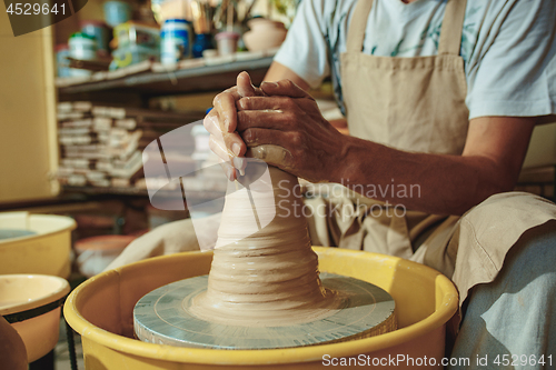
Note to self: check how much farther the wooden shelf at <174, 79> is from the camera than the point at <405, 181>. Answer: It's 31.7 inches farther away.
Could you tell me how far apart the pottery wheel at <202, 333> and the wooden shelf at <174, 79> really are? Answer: They're about 44.8 inches apart.
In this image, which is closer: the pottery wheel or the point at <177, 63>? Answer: The pottery wheel is closest.
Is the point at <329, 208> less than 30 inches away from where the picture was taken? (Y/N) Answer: N
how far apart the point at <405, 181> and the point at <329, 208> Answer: My estimate is 8.9 inches.
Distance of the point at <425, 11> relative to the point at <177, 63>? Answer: Best guess: 31.3 inches.
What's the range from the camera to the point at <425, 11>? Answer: It's 42.5 inches away.
